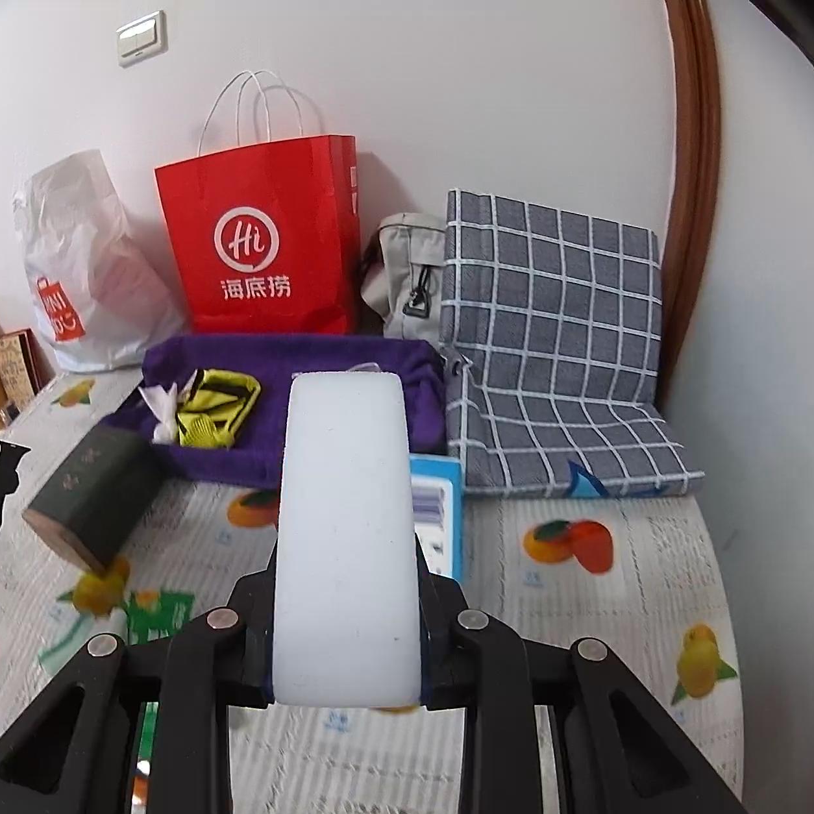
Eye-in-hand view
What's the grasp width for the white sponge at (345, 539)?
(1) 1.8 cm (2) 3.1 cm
2
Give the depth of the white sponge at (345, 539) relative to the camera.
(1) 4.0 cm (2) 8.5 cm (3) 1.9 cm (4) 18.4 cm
2
